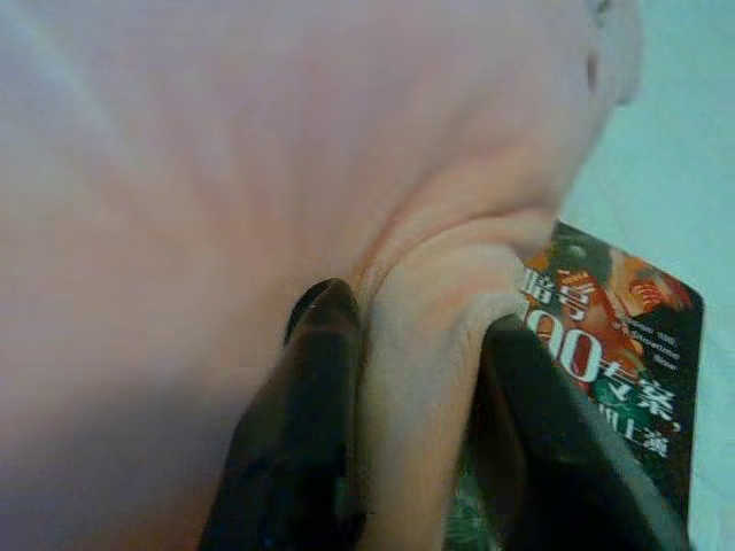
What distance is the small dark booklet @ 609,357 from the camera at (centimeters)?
20.8 centimeters.
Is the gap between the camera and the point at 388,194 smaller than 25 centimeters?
Yes.
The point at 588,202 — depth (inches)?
10.5 inches.
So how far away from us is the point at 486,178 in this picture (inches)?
4.5 inches.
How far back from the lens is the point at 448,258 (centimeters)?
9.7 centimeters.
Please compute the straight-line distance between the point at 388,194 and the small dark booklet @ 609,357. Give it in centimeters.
15.4 centimeters.
